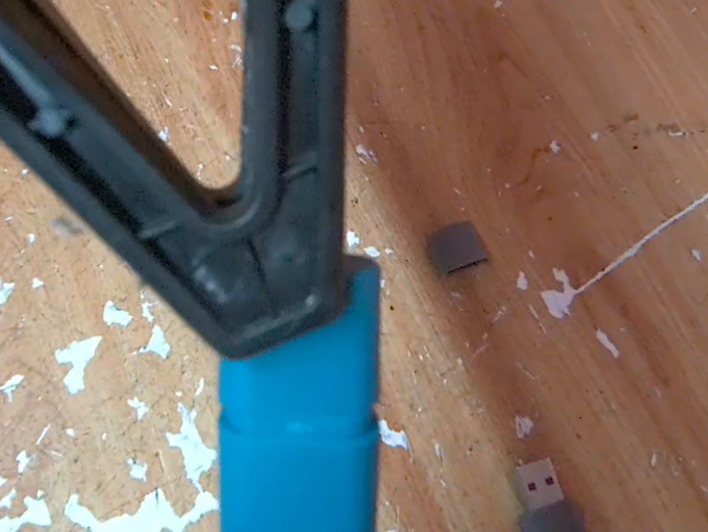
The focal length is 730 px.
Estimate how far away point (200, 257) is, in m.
0.083
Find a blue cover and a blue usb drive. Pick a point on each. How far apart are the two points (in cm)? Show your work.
Blue cover: at (310, 343), depth ~ 8.9 cm
Blue usb drive: at (298, 511), depth ~ 9.0 cm
Difference in the image plane ~ 2.0 cm
Depth difference = 9.0 - 8.9 = 0.1 cm
Distance = sqrt(difference in the image plane**2 + depth difference**2) = sqrt(2.0**2 + 0.1**2) = 2.0 cm
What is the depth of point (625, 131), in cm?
29.6
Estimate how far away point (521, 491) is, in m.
0.231
